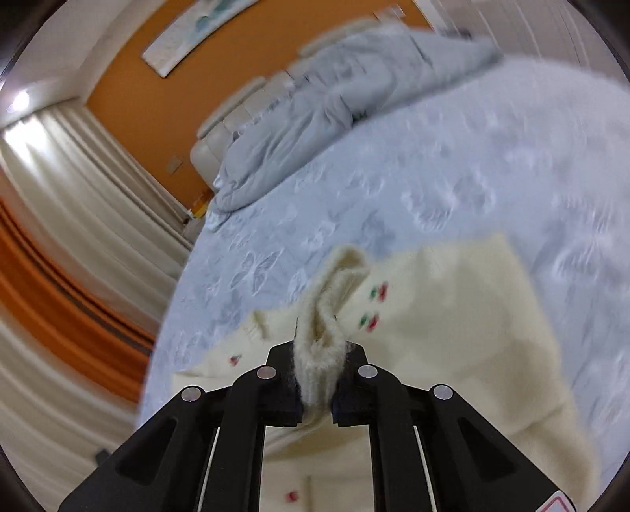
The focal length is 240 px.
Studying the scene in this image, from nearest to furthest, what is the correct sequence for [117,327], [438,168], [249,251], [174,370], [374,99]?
[438,168]
[174,370]
[249,251]
[374,99]
[117,327]

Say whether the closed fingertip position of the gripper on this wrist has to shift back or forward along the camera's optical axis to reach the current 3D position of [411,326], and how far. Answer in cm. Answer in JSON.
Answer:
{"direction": "forward", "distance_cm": 8.5}

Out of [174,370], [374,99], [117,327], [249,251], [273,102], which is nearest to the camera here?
[174,370]

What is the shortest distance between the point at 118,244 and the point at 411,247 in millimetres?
1713

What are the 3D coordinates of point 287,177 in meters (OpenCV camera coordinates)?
(-0.103, -0.305, 0.812)

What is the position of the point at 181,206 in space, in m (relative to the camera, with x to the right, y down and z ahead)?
(-1.256, -0.553, 1.982)

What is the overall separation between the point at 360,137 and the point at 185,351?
29.10 inches

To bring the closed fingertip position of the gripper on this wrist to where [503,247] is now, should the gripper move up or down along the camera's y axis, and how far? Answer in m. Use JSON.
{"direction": "up", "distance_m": 0.054}

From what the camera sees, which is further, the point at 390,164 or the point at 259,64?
the point at 259,64

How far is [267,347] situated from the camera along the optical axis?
0.319 m

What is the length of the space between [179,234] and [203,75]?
51.96 inches

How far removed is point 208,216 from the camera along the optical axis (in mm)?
973

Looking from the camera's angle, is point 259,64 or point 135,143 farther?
point 135,143

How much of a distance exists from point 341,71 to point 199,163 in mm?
1167

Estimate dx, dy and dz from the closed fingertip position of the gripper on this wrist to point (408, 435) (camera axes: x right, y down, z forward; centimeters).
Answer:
(2.3, 0.9, -7.8)

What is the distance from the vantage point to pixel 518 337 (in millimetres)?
142

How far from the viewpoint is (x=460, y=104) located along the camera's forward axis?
46.0 cm

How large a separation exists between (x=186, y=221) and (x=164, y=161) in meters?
0.598

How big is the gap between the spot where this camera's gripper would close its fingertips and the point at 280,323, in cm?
21.9

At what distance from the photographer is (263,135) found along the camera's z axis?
1.002m

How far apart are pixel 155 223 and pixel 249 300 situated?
5.511 feet

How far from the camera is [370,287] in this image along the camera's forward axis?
27.9 cm

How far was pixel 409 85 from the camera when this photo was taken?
631 mm

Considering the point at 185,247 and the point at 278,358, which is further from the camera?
the point at 185,247

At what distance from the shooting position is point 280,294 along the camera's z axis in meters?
0.390

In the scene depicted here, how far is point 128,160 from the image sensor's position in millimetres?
1561

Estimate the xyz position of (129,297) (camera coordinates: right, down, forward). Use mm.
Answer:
(-1144, 193, 1171)
